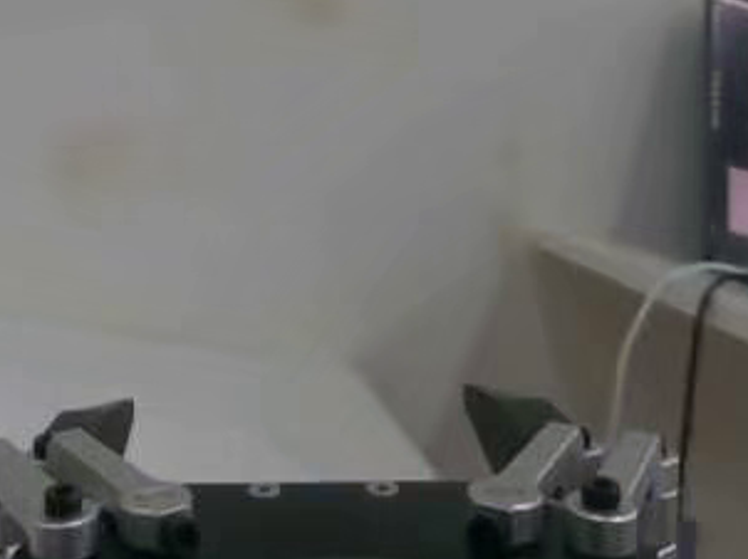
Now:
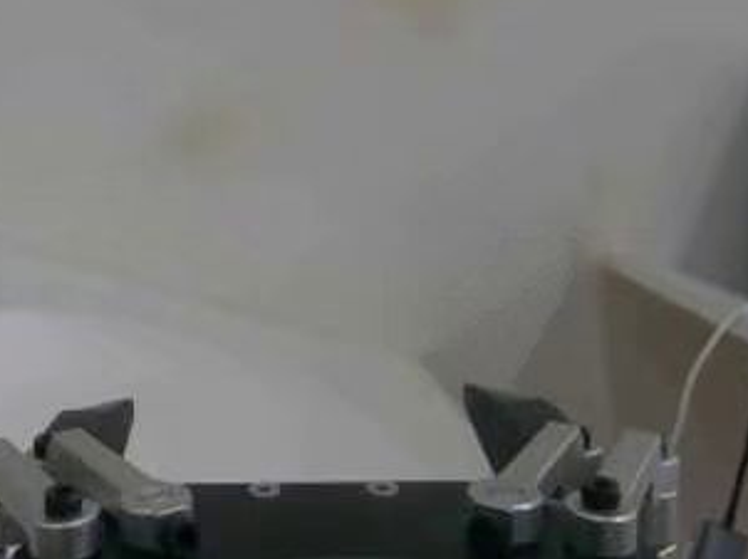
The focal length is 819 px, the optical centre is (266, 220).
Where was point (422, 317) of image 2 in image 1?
[350, 322]
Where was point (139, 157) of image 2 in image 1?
[23, 187]
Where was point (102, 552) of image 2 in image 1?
on the gripper
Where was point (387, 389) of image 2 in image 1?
[312, 404]
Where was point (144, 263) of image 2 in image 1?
[43, 300]
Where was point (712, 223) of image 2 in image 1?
[641, 188]
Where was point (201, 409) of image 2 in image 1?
hidden
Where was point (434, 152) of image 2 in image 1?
[340, 146]
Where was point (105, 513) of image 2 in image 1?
on the gripper
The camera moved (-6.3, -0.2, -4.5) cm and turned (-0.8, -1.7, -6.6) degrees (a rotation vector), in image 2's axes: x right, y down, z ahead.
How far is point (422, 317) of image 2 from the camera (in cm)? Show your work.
In image 1: (350, 322)
Lens distortion: small
Without the rotation = (350, 322) rotated by (0.8, 1.7, 6.6) degrees = (363, 321)
Disparity in x = 363 - 422 = -59 px
Pixels from centre = 363 - 266 = 97 px
Depth = (focal length * move right - pixels from centre * move ahead) / disparity = (819 * (-6.3) - 97 * (-4.5)) / (-59) = (-5159.7 - (-436.5)) / (-59) = -4723.2 / (-59) = 80.1 cm
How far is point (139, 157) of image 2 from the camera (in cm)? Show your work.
In image 1: (23, 187)
Lens distortion: small
Without the rotation = (23, 187) rotated by (0.8, 1.7, 6.6) degrees = (55, 150)
Disparity in x = 55 - 139 = -84 px
Pixels from centre = 55 - 266 = -211 px
Depth = (focal length * move right - pixels from centre * move ahead) / disparity = (819 * (-6.3) - (-211) * (-4.5)) / (-84) = (-5159.7 - 949.5) / (-84) = -6109.2 / (-84) = 72.7 cm
